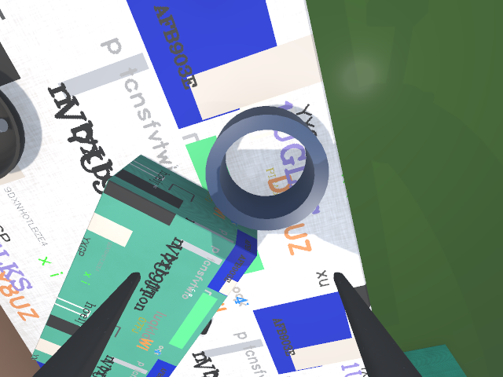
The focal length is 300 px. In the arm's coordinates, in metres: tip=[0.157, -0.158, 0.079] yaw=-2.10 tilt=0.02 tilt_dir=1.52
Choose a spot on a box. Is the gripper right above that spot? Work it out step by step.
Box: at (169, 261)
Going straight down, the gripper lands at: (247, 170)
Offset right in the image ≈ -0.064 m
Offset up in the image ≈ -0.056 m
Image right, in the arm's axes = (cos(yaw), sin(yaw)) = (cos(-2.10), sin(-2.10)) = (-0.505, -0.863)
Image up, in the arm's axes = (-sin(yaw), cos(yaw)) = (0.863, -0.505)
Move = offset right × image right + offset up × image up = -0.064 × (-0.505, -0.863) + (-0.056) × (0.863, -0.505) = (-0.016, 0.084) m
New position = tip + move = (0.157, -0.158) + (-0.016, 0.084) = (0.141, -0.074) m
Distance to move = √((-0.016)² + 0.084²) = 0.086 m
Lined up (within 0.02 m)? 0.086 ≥ 0.02, so no
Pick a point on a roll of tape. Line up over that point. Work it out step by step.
Roll of tape: at (268, 206)
Going straight down, the gripper lands at: (247, 170)
Offset right in the image ≈ 0.020 m
Offset up in the image ≈ -0.026 m
Image right, in the arm's axes = (cos(yaw), sin(yaw)) = (cos(-2.10), sin(-2.10)) = (-0.505, -0.863)
Image up, in the arm's axes = (-sin(yaw), cos(yaw)) = (0.863, -0.505)
Move = offset right × image right + offset up × image up = 0.020 × (-0.505, -0.863) + (-0.026) × (0.863, -0.505) = (-0.033, -0.004) m
New position = tip + move = (0.157, -0.158) + (-0.033, -0.004) = (0.124, -0.162) m
Distance to move = √((-0.033)² + (-0.004)²) = 0.033 m
Lined up to begin with (within 0.02 m)? 0.033 ≥ 0.02, so no
